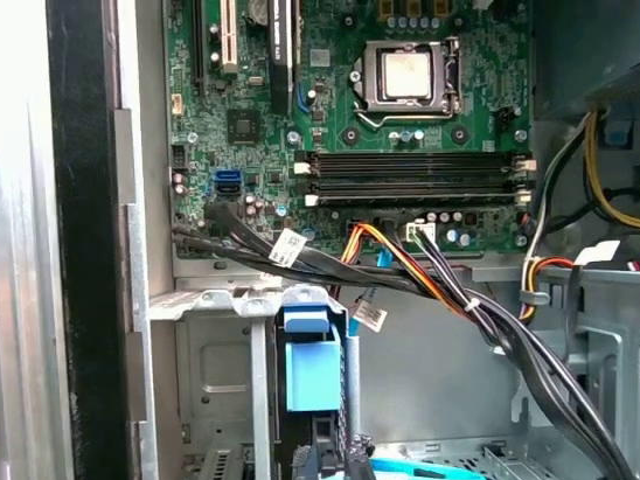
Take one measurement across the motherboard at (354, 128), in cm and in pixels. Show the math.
True size: about 24.3 cm
Edges: (171, 128), (529, 128)
Size in the image = 529 - 171 = 358 px
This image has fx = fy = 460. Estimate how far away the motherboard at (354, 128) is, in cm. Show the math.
Depth = focal length * true size / size in the image = 460 * 24.3 / 358 = 31.2 cm
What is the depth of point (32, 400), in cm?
32.4
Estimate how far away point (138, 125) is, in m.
0.155
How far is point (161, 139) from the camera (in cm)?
28.7
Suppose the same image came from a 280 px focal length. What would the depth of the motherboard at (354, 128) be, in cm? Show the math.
Depth = focal length * true size / size in the image = 280 * 24.3 / 358 = 19.0 cm
